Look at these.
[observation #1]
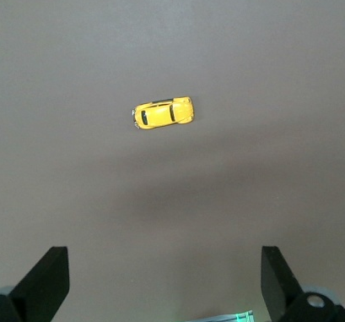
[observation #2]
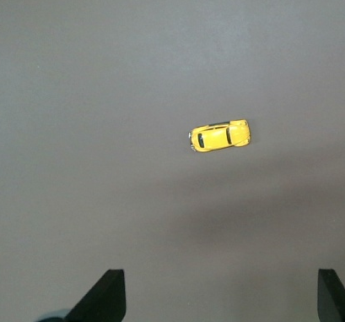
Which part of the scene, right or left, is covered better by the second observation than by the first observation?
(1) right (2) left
2
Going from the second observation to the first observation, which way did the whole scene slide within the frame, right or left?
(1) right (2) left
2
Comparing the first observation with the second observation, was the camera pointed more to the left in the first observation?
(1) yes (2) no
2
